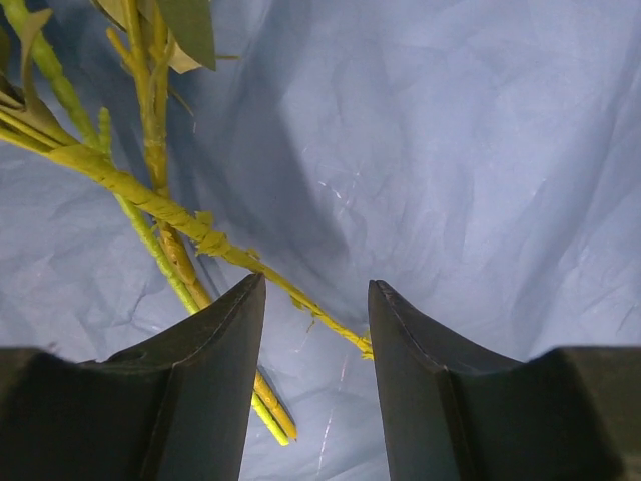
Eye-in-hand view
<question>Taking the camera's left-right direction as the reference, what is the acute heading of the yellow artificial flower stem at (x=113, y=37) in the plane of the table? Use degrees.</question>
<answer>64</answer>
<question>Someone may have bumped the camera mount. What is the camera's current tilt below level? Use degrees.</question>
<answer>62</answer>
